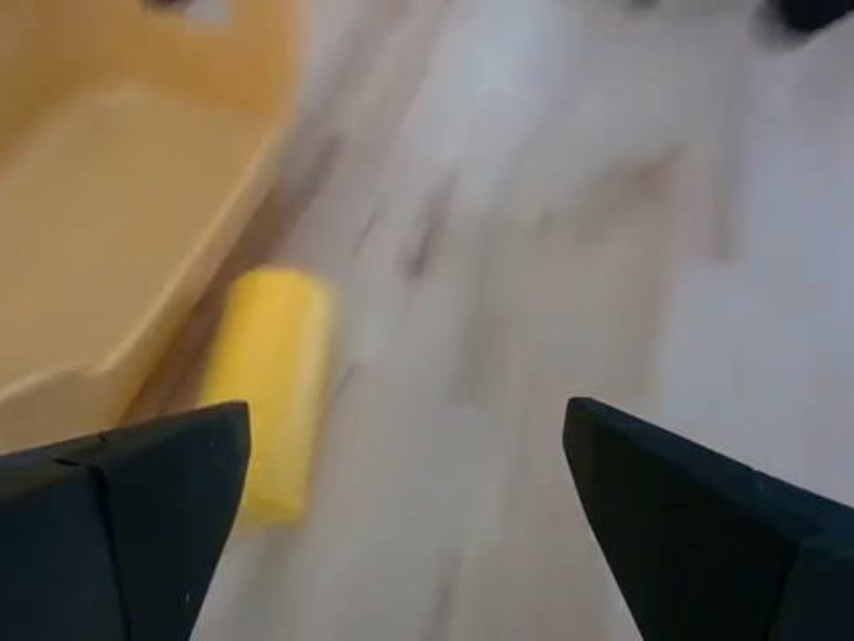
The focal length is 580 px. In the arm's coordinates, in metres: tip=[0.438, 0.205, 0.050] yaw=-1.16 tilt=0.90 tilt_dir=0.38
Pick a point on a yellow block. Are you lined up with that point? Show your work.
Yellow block: pixel (269, 358)
Going straight down, the gripper lands at: (382, 499)
Gap right in the image ≈ -0.030 m
Gap up in the image ≈ 0.028 m
Image right, in the arm's axes = (cos(yaw), sin(yaw)) = (cos(-1.16), sin(-1.16)) = (0.399, -0.917)
Image up, in the arm's axes = (-sin(yaw), cos(yaw)) = (0.917, 0.399)
Move = gap right * image right + gap up * image up = -0.030 * (0.399, -0.917) + 0.028 * (0.917, 0.399) = (0.014, 0.039) m
New position = tip + move = (0.438, 0.205) + (0.014, 0.039) = (0.452, 0.244) m
Distance to move = sqrt(0.014^2 + 0.039^2) = 0.041 m
Lined up (within 0.02 m)? 0.041 >= 0.02, so no
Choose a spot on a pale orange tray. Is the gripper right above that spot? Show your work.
Pale orange tray: pixel (29, 141)
Going straight down, the gripper lands at: (382, 499)
Gap right in the image ≈ -0.120 m
Gap up in the image ≈ 0.115 m
Image right, in the arm's axes = (cos(yaw), sin(yaw)) = (cos(-1.16), sin(-1.16)) = (0.399, -0.917)
Image up, in the arm's axes = (-sin(yaw), cos(yaw)) = (0.917, 0.399)
Move = gap right * image right + gap up * image up = -0.120 * (0.399, -0.917) + 0.115 * (0.917, 0.399) = (0.058, 0.156) m
New position = tip + move = (0.438, 0.205) + (0.058, 0.156) = (0.496, 0.361) m
Distance to move = sqrt(0.058^2 + 0.156^2) = 0.166 m
Lined up (within 0.02 m)? 0.166 >= 0.02, so no
